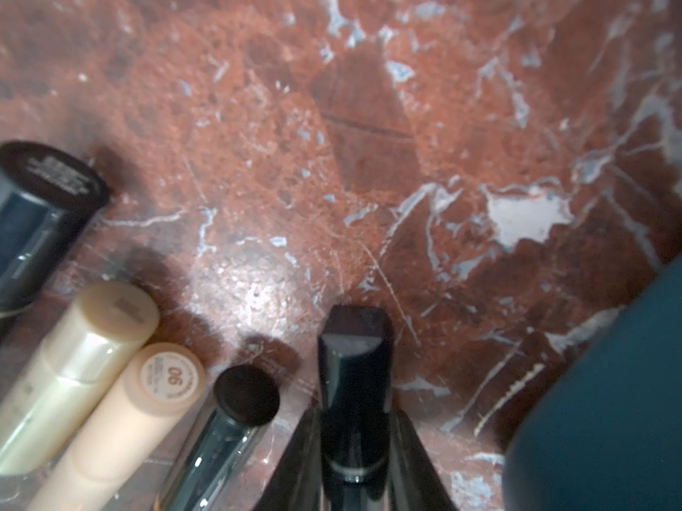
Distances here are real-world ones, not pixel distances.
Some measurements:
Kindly provide the distance between the spot at pixel 384,87 and the spot at pixel 286,274. Round it. Tell me briefly.
Close to 5 centimetres.
what is distance of the spot at pixel 359,117 to the camera
Round it. Answer in a sentence.
I'd say 7 centimetres.
quick q: the spot at pixel 598,152 under 3 centimetres from the cam?
Nope.
how far between the spot at pixel 598,152 and the spot at pixel 238,81
Round it. Answer in a sentence.
My estimate is 9 centimetres.
The spot at pixel 359,117 and the spot at pixel 248,248: distance? Round it. Answer in a sentence.
It comes to 4 centimetres.
